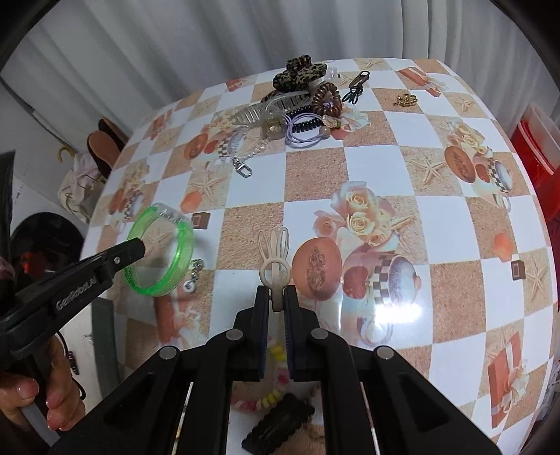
(1) How about the round table, does it exceed 0.086 meters across? Answer yes or no.
Solution: No.
(2) How far is the beige rabbit-shaped hair clip at (275, 256) from where the picture was taken? Use a full sentence.
Solution: The beige rabbit-shaped hair clip at (275, 256) is at a depth of 0.141 meters.
(3) I need the actual distance from the black snap clip at (280, 420) to the round table at (315, 165), not the on-screen one. Use a full sentence.
Solution: As the crow flies, the black snap clip at (280, 420) to the round table is 0.241 meters.
